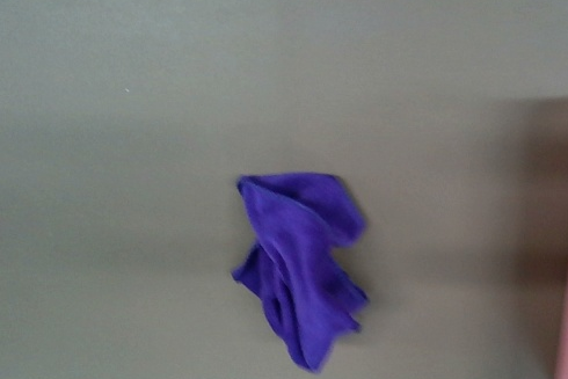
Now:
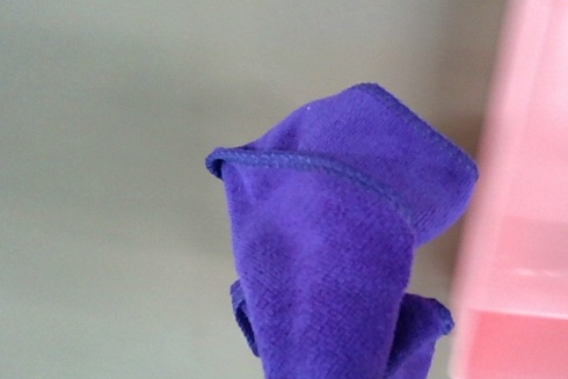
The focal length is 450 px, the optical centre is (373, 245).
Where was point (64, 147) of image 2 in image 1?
[169, 291]
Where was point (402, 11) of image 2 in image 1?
[490, 133]
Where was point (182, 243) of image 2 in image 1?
[282, 368]
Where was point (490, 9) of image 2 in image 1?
out of view
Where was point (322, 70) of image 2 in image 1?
[416, 194]
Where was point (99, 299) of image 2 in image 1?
out of view
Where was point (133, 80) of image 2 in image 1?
[236, 224]
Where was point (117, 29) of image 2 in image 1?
[221, 181]
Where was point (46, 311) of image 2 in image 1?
out of view
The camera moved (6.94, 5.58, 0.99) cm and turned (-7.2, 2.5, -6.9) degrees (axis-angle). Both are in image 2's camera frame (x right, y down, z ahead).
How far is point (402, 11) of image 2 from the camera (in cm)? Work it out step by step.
In image 1: (490, 133)
Lens distortion: small
Without the rotation = (490, 133) rotated by (7.2, -2.5, 6.9) degrees = (490, 87)
Parallax in x = 490 - 402 = 88 px
Pixels from centre = 490 - 373 = 117 px
Depth = (focal length × move right - pixels from centre × move ahead) / parallax = (450 × 6.94 - 117 × 0.99) / 88 = (3123 - 115.83) / 88 = 3007.17 / 88 = 34.2 cm
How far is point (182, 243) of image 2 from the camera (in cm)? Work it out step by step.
In image 1: (282, 368)
Lens distortion: small
Without the rotation = (282, 368) rotated by (7.2, -2.5, 6.9) degrees = (253, 297)
Parallax in x = 253 - 182 = 71 px
Pixels from centre = 253 - 373 = -120 px
Depth = (focal length × move right - pixels from centre × move ahead) / parallax = (450 × 6.94 - (-120) × 0.99) / 71 = (3123 - (-118.8)) / 71 = 3241.8 / 71 = 45.7 cm
